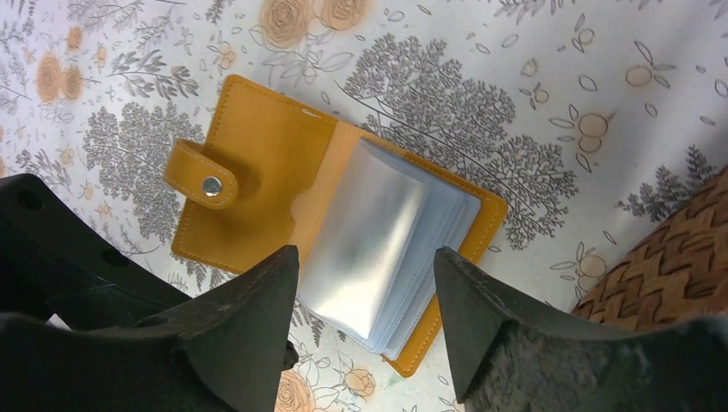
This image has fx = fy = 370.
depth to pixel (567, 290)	162 mm.
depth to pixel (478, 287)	98 mm.
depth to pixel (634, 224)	150 mm.
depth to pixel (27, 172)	372 mm.
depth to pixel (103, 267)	132 mm.
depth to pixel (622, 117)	150 mm.
